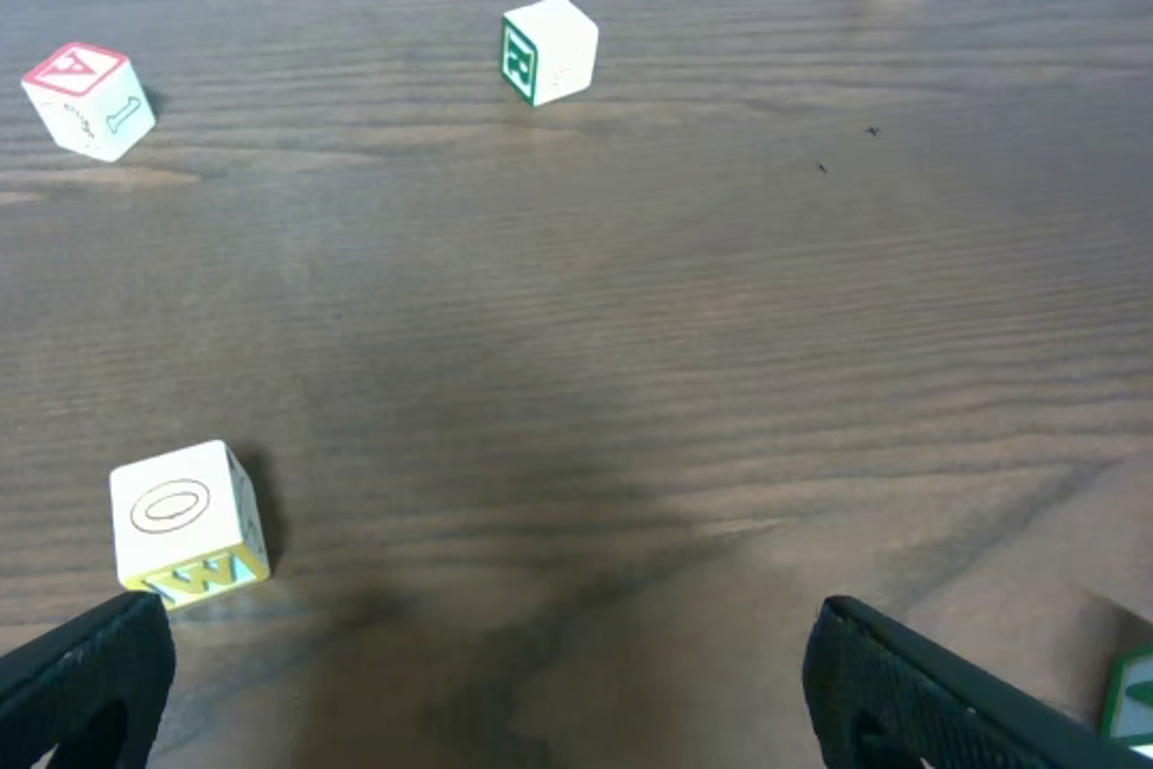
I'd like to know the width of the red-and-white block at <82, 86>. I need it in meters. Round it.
0.04 m
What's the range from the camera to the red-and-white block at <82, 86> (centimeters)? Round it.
26 cm
